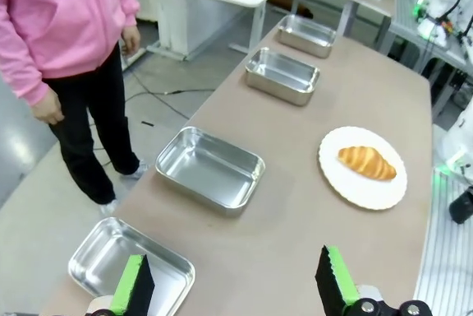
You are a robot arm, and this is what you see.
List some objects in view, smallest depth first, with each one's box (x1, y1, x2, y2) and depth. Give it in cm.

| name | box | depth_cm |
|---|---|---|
| white plate | [319, 127, 407, 210] | 57.6 |
| croissant | [338, 146, 397, 180] | 57.7 |
| rectangular metal tray | [156, 127, 265, 216] | 59.4 |
| rectangular metal tray | [246, 48, 319, 106] | 76.7 |
| rectangular metal tray | [278, 15, 337, 58] | 90.8 |

